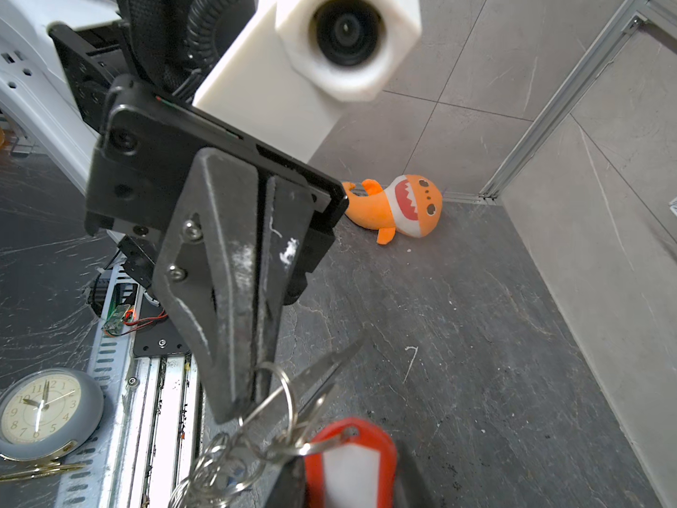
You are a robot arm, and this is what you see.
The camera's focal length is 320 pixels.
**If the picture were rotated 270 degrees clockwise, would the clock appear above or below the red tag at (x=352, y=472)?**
below

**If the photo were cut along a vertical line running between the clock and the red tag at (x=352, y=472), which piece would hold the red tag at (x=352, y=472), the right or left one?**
right

